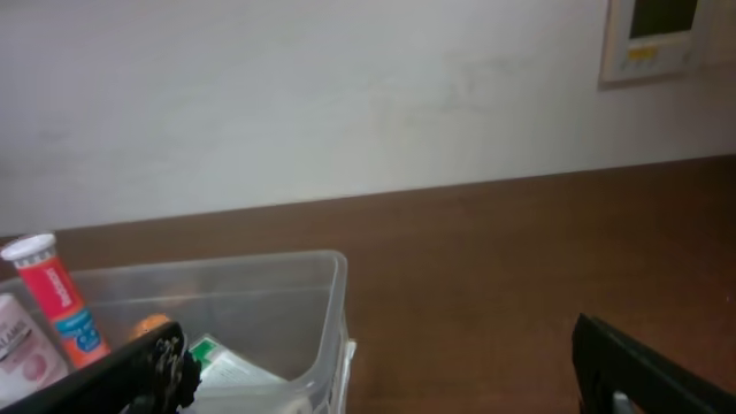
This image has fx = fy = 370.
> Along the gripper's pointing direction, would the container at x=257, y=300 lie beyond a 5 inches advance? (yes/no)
Yes
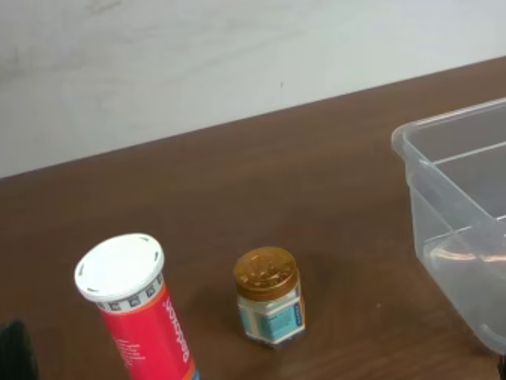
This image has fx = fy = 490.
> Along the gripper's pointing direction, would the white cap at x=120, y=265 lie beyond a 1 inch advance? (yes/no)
Yes
